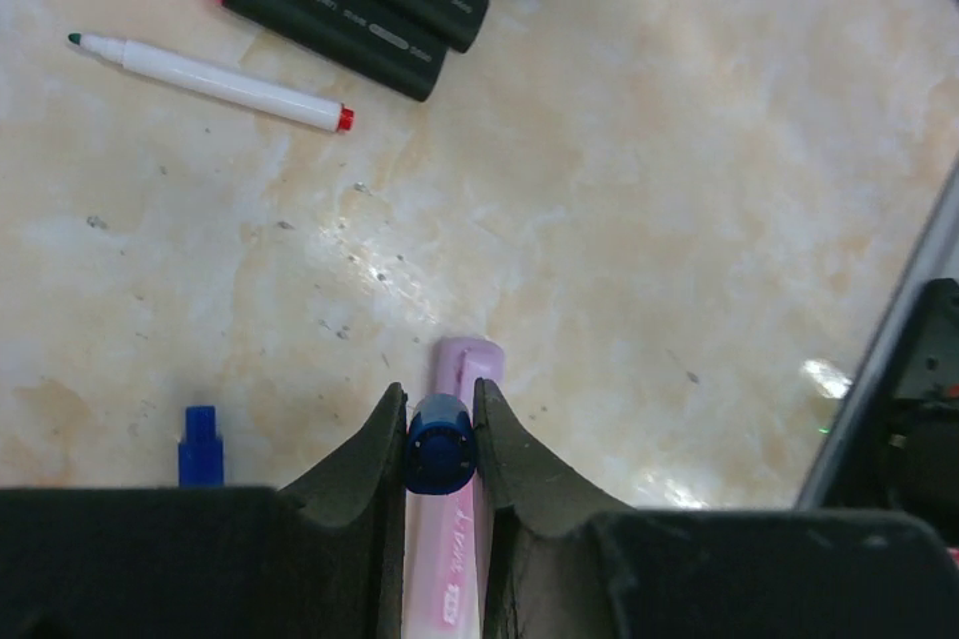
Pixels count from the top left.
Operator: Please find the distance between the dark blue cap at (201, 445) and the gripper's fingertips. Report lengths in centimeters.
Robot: 8.0 cm from the fingertips.
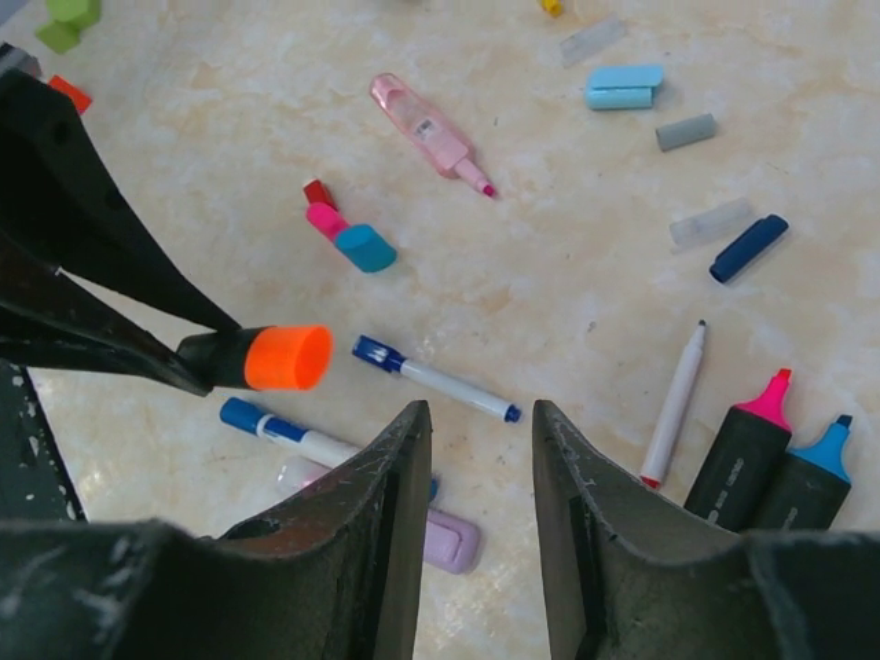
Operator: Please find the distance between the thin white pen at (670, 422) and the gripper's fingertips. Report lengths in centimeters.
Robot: 15.3 cm from the fingertips.
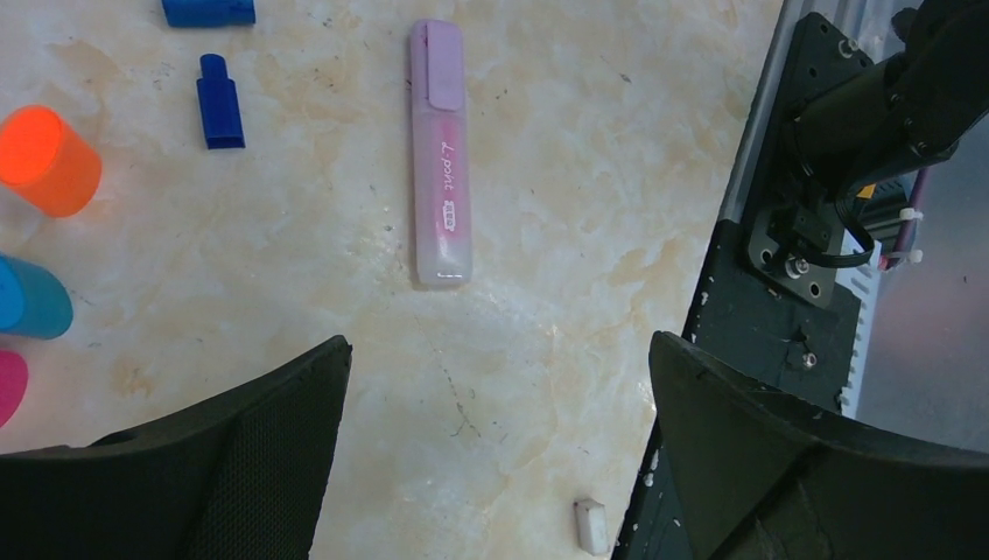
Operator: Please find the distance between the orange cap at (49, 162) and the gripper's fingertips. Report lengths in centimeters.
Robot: 14.3 cm from the fingertips.
